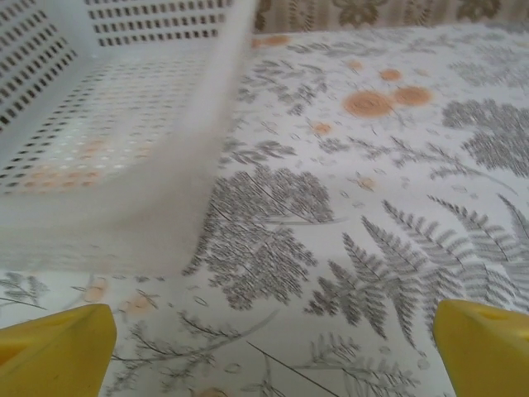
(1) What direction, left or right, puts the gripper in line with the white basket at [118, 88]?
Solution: left
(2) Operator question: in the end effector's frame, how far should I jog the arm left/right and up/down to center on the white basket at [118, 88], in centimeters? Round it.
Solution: 15 cm to the left / 3 cm up
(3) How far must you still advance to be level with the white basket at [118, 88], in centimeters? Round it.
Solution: 27 cm
